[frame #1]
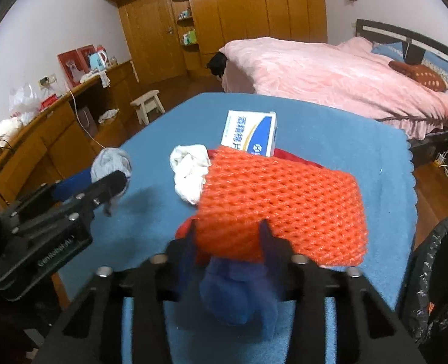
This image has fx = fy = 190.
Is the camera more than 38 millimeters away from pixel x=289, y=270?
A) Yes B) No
A) Yes

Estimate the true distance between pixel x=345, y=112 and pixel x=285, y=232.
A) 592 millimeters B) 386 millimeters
B) 386 millimeters

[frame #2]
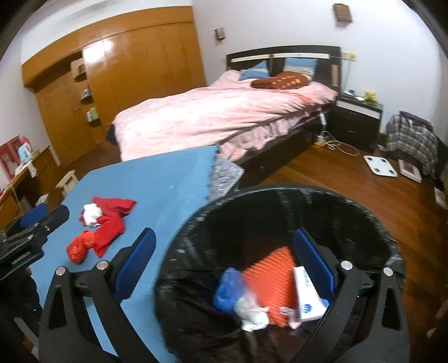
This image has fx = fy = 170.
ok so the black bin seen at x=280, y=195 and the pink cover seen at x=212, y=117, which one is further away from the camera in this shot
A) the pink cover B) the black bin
A) the pink cover

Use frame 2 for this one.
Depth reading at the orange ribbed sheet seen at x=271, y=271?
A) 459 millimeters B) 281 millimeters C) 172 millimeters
B) 281 millimeters

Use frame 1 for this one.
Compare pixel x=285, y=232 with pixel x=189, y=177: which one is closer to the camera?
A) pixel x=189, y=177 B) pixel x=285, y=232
B) pixel x=285, y=232

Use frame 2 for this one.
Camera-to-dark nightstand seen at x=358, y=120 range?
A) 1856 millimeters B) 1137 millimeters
B) 1137 millimeters

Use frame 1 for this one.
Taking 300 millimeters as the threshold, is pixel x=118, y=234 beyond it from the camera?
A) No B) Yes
A) No

